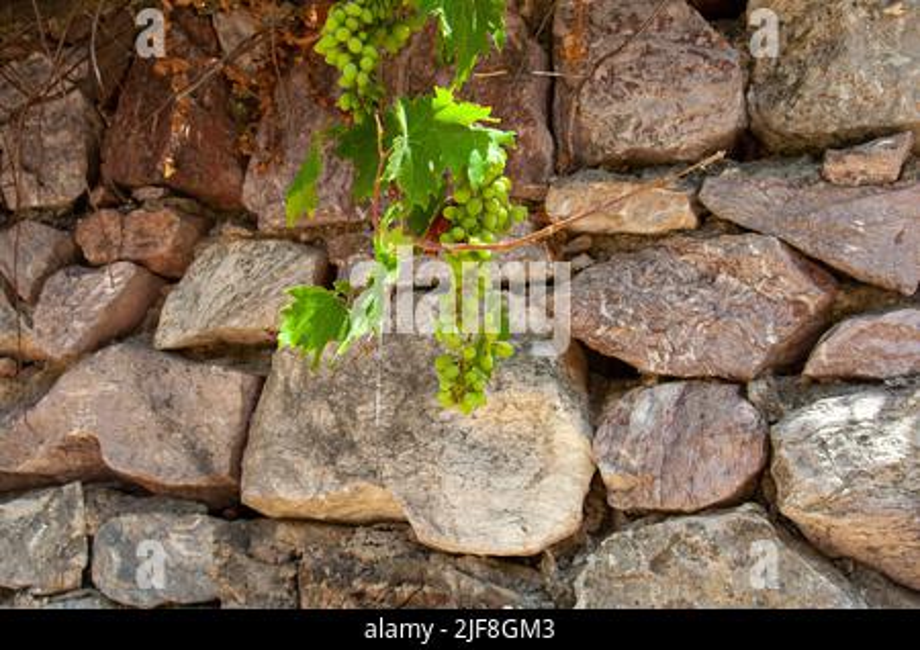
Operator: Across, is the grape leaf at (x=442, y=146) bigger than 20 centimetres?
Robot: nope
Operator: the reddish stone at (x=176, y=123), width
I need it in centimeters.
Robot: 14 centimetres
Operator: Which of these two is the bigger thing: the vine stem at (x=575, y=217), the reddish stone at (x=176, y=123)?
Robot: the vine stem
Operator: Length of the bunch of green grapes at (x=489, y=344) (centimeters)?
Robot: 23 centimetres
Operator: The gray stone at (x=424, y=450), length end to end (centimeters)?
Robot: 35 centimetres
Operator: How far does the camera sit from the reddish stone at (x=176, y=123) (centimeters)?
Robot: 169 centimetres
